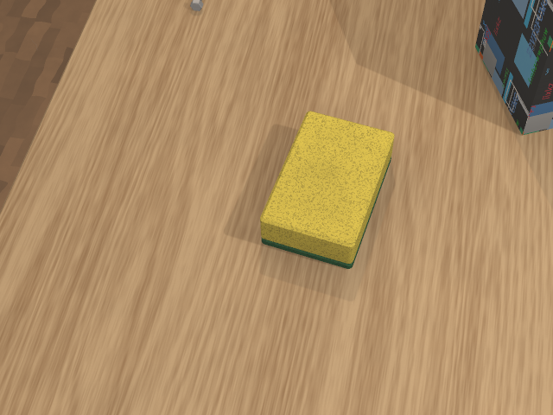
**What distance is the spot at (356, 223) from the camera at? Round it. Tell me briefly.**
Estimated at 62 cm.

**Say the depth of the sponge seen at (327, 189). Round it. Answer in a sentence.**
It's 63 cm away.

**How far from the camera would you say the spot at (367, 189) is? Round it. Tell me briefly.**
Estimated at 63 cm.

**Could you work out the distance between the spot at (311, 240) and the sponge seen at (327, 189)? Round it. Tell me briefly.**
Roughly 4 cm in a straight line.

**how far away is the spot at (367, 189) from the spot at (324, 104)
Round it. Tell me briefly.**
About 11 cm, straight-line.

**what is distance between the spot at (484, 112) and the spot at (342, 122)
Round it. Tell me briefly.**
approx 12 cm

**Of the spot at (311, 240) and the spot at (324, 104), which lies nearer to the camera? Answer in a sentence.**
That's the spot at (311, 240).

